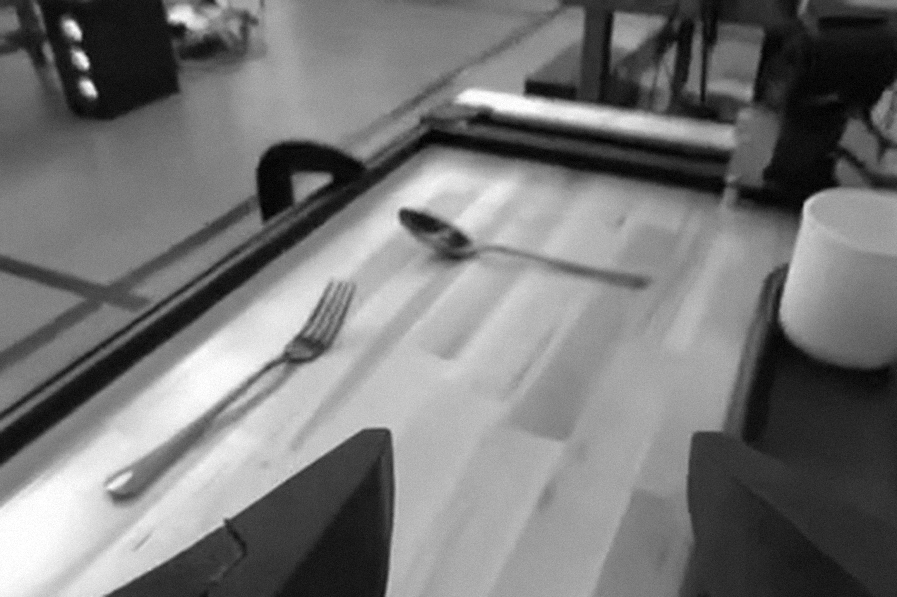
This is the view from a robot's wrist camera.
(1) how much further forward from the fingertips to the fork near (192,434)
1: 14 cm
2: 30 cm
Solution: 2
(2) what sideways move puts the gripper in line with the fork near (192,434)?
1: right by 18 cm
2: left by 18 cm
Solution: 2
